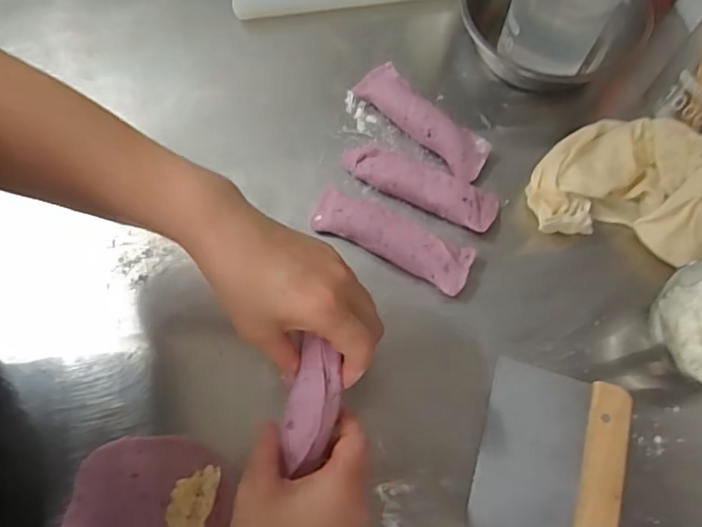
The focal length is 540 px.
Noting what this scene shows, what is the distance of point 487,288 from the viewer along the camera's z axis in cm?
50.8

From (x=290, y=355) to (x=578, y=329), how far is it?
0.907ft

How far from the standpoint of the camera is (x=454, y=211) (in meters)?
0.50

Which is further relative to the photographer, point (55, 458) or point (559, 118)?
point (559, 118)

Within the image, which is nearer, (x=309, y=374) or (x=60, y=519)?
(x=309, y=374)

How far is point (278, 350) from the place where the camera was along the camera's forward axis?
0.34m

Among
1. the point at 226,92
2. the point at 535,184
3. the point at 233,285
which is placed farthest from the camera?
the point at 226,92

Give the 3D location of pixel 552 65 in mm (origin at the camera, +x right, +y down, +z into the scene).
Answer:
(209, -206, 556)

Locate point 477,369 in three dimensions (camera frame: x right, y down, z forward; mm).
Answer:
(115, 96, 487)

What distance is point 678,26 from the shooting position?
1.952ft

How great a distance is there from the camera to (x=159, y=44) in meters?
0.59

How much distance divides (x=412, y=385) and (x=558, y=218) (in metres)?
0.20

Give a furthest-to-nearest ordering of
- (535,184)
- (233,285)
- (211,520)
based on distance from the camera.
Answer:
(535,184)
(211,520)
(233,285)

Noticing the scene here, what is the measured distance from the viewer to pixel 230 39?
23.58 inches

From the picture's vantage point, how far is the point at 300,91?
0.59 meters

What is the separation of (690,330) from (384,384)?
0.27 m

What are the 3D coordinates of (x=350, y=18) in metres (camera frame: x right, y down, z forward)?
(0.000, -0.279, 0.610)

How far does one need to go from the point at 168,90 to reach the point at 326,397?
0.41 meters

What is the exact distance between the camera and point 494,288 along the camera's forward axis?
505 millimetres

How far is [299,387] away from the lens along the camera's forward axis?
348mm

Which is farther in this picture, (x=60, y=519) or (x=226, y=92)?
(x=226, y=92)

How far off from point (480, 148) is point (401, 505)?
0.34 metres

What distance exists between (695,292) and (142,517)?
0.49m
